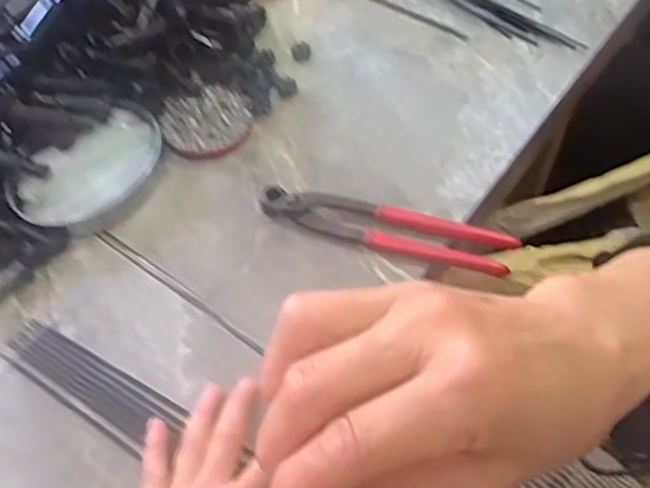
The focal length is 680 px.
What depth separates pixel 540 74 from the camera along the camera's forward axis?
2.068 feet

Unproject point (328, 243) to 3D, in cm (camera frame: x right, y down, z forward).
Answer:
(0.3, 0.0, 53.8)

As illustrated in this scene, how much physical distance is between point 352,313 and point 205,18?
50.1 centimetres

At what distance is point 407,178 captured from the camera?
1.862ft

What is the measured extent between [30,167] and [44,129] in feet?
0.12

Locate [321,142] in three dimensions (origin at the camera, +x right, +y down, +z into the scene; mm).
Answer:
(-3, -88, 594)

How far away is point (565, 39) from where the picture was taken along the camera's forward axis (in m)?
0.64

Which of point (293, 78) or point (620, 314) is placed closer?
point (620, 314)

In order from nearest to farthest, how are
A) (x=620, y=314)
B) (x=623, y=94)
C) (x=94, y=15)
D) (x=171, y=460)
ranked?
(x=620, y=314)
(x=171, y=460)
(x=94, y=15)
(x=623, y=94)

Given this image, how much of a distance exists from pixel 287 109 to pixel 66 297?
250mm

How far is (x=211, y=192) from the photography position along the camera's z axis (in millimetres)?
575

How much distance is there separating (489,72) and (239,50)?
0.770 ft

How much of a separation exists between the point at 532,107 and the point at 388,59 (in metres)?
0.14

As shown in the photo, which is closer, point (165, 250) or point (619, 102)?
point (165, 250)

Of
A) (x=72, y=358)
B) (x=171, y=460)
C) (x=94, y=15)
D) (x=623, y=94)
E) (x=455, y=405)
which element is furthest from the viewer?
(x=623, y=94)

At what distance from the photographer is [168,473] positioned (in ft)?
1.40

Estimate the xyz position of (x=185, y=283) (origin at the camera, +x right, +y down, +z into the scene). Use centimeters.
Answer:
(-10.8, 3.1, 52.6)

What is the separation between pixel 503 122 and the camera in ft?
1.97

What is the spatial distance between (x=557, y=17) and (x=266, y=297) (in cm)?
39.8

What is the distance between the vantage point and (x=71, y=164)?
0.58 m

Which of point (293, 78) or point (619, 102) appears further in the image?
point (619, 102)

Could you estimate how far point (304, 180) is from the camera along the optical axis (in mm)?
568

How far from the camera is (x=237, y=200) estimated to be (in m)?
0.57
